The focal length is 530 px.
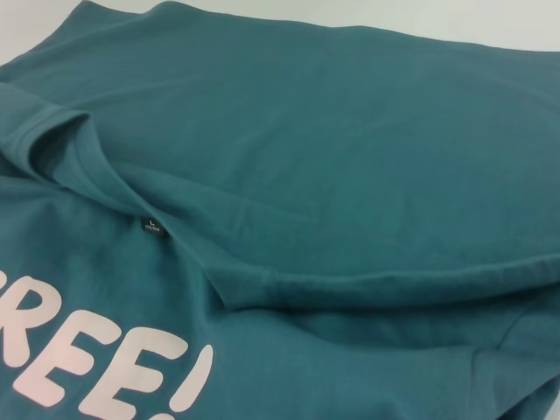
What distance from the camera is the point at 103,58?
518 mm

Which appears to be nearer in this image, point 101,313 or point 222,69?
point 101,313

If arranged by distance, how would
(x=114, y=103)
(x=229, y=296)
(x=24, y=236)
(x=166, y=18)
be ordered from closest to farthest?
1. (x=229, y=296)
2. (x=24, y=236)
3. (x=114, y=103)
4. (x=166, y=18)

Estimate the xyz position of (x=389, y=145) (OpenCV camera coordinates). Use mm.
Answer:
(76, -48, 387)

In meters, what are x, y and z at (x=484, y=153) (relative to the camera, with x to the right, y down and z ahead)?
(0.139, -0.041, 0.372)

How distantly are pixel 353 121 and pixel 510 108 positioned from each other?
0.12m

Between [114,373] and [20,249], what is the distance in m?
0.12

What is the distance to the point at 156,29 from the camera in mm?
554

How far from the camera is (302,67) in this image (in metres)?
0.48

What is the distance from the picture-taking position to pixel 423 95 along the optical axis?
0.43 metres

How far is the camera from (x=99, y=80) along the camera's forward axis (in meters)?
0.49

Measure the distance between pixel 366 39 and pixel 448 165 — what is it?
0.631 ft

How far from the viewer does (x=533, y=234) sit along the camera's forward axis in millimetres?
319

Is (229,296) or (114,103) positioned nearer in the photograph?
(229,296)

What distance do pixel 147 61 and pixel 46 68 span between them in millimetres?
97

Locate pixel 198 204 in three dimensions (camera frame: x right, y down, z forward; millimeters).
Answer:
(-57, -5, 349)

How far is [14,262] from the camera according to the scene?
12.98 inches

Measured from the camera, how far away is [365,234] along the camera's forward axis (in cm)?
32.8

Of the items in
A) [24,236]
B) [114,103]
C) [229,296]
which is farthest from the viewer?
[114,103]

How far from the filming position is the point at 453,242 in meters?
0.32

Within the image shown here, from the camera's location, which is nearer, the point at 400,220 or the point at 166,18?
the point at 400,220

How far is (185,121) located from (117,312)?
0.19 meters

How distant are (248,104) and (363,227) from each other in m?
0.17
